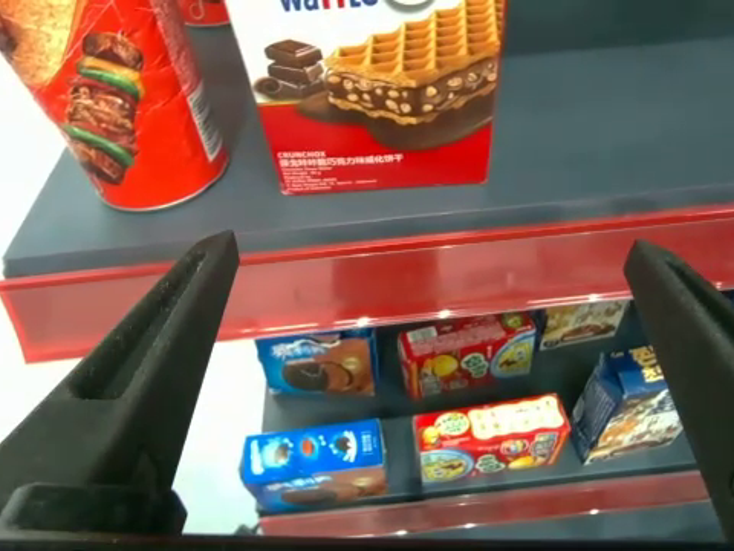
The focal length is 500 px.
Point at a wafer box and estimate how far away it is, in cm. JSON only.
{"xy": [372, 69], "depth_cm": 18.0}
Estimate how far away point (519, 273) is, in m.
0.218
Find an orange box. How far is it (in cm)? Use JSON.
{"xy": [488, 438], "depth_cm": 46.4}
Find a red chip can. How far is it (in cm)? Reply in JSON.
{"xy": [97, 52], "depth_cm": 17.7}
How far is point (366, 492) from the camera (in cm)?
48.9
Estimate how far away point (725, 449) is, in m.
0.087
